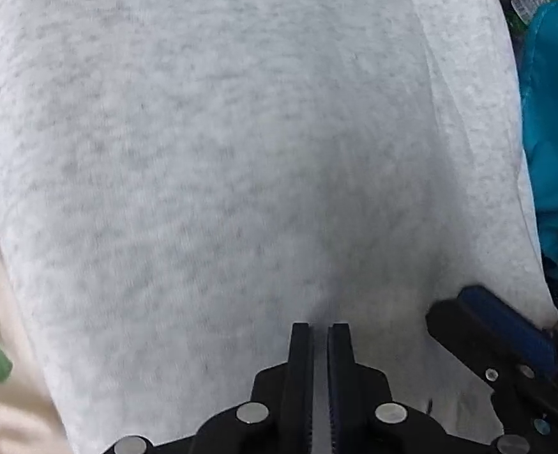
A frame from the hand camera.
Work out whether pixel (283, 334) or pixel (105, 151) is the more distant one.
pixel (283, 334)

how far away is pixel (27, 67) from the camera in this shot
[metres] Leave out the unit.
0.117

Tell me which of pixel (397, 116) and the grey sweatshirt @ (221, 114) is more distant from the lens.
pixel (397, 116)

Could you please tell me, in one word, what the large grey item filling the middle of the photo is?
Fabric

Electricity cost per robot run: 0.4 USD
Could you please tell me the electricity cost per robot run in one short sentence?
The electricity cost per robot run is 0.4 USD.

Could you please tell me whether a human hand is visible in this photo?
No, none is visible.

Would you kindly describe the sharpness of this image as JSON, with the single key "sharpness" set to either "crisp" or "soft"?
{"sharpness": "soft"}

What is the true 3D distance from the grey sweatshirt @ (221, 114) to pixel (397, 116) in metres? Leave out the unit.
0.106

